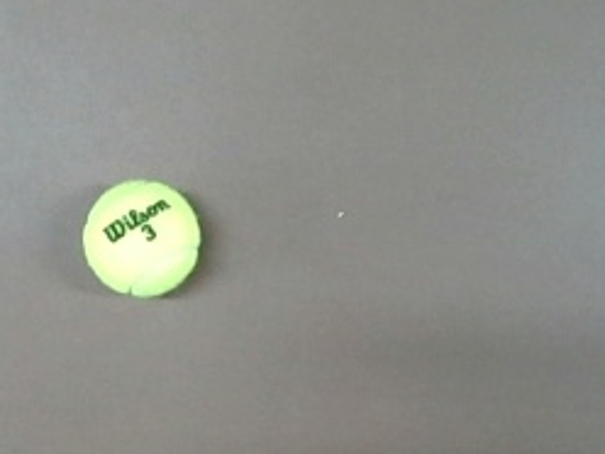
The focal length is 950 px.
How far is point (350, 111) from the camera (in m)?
0.58
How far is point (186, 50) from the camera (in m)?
0.58
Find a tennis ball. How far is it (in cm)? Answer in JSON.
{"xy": [145, 228], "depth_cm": 53.4}
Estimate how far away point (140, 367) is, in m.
0.61
